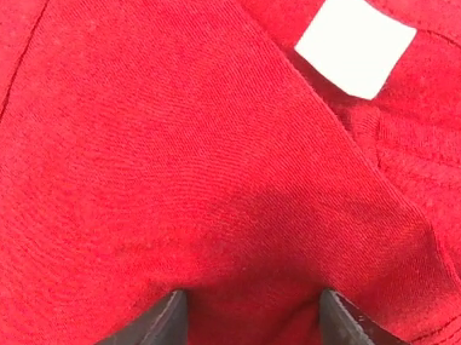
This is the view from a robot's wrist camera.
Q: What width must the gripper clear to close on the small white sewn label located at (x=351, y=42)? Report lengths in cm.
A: About 2.9 cm
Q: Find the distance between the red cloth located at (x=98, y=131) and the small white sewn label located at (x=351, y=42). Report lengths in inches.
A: About 3.4 in
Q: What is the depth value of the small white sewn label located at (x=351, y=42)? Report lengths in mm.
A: About 144 mm
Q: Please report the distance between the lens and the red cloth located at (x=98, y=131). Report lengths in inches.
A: About 6.1 in
